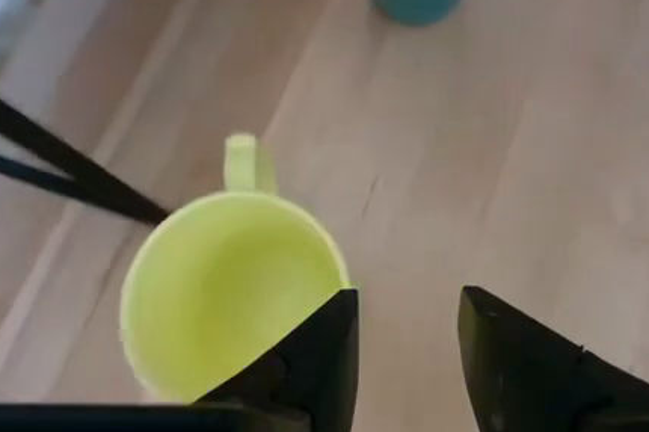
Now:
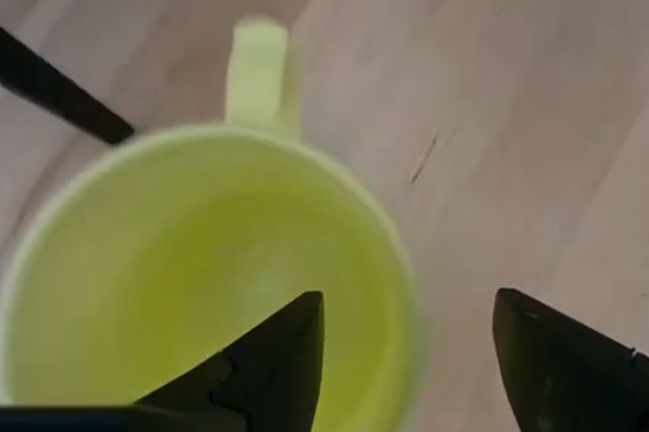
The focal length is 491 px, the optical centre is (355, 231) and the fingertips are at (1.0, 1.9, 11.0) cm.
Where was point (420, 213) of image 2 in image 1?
[369, 240]
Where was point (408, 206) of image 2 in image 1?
[360, 236]
